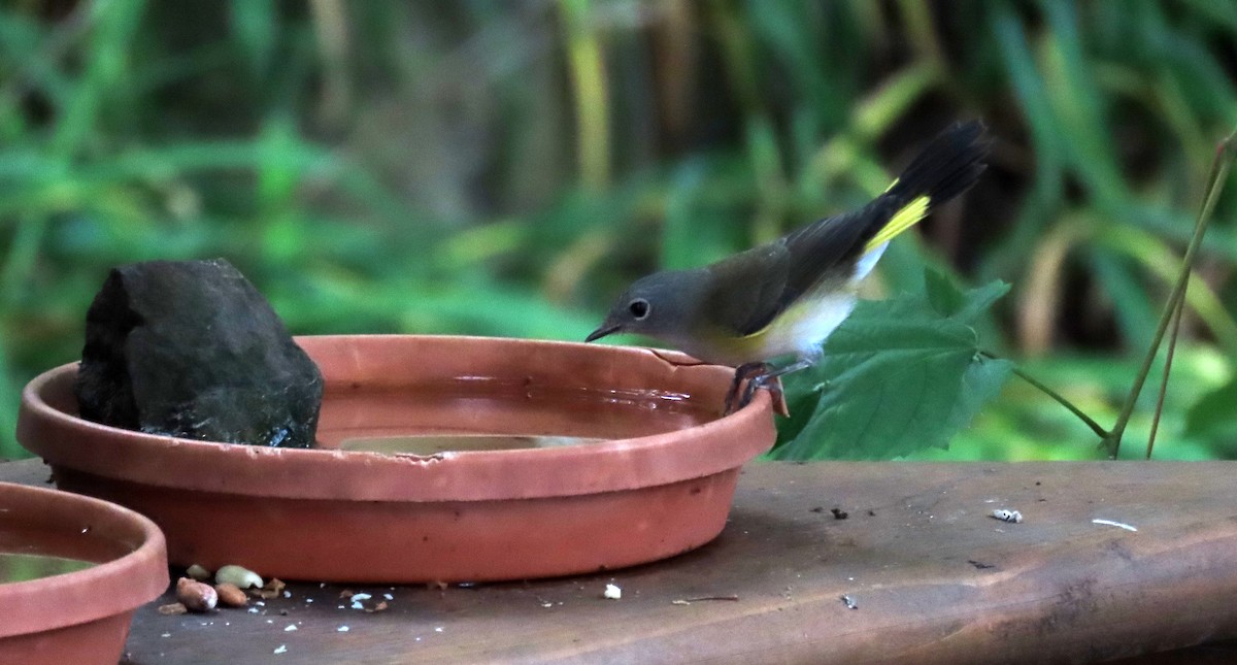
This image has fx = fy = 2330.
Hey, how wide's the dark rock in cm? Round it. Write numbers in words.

Six centimetres

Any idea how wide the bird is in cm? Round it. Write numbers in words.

Three centimetres

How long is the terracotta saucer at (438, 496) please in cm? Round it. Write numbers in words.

Seventeen centimetres

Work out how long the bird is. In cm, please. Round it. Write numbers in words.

Fourteen centimetres

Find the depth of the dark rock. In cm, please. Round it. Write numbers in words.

Fifty-nine centimetres

